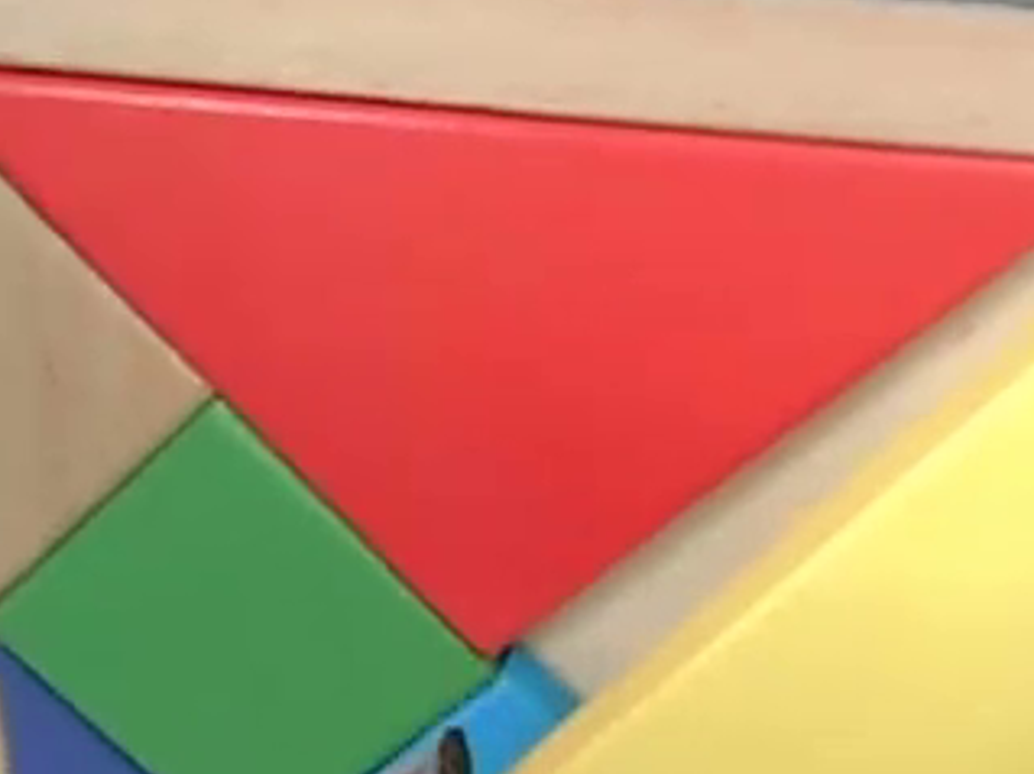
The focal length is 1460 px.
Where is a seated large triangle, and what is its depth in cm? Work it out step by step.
Pixel: (517, 302)
Endpoints: (471, 641), (517, 119)
Size in the image = √((517 − 471)² + (641 − 119)²) = 524 px
Actual size ≈ 4.7 cm
Distance = focal length × actual size / size in the image = 1460 × 4.7 / 524 = 13.1 cm
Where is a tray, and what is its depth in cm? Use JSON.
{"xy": [585, 11], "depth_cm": 11.3}
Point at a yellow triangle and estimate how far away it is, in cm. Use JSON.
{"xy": [902, 662], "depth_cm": 10.2}
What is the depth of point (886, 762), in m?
0.106
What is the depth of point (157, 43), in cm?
11.7
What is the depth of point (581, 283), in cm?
12.2
